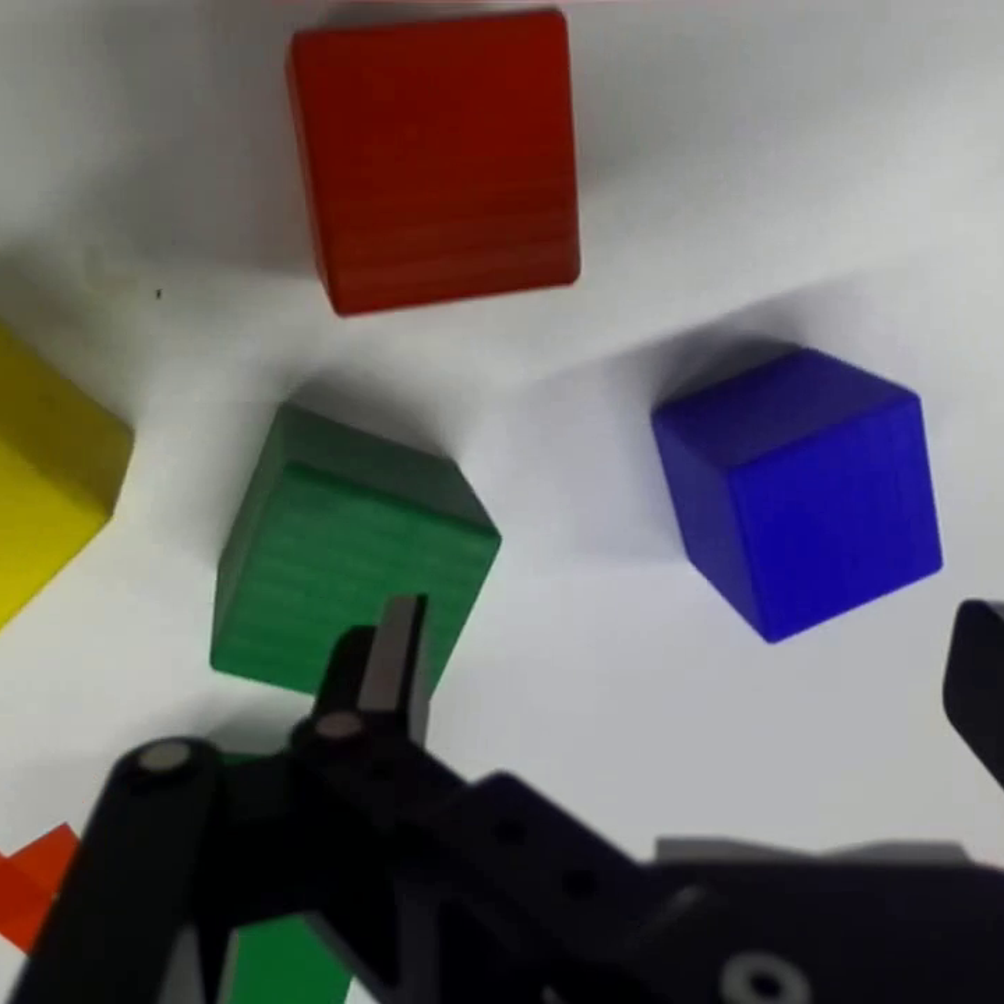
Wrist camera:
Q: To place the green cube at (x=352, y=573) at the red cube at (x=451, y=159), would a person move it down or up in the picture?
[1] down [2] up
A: 2
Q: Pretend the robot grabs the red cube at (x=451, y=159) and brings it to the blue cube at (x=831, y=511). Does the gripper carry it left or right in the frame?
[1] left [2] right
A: 2
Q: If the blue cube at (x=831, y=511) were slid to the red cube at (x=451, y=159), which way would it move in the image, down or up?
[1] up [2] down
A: 1
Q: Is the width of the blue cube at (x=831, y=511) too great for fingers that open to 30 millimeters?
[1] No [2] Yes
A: 2
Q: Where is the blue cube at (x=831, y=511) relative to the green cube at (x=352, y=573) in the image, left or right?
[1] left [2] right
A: 2
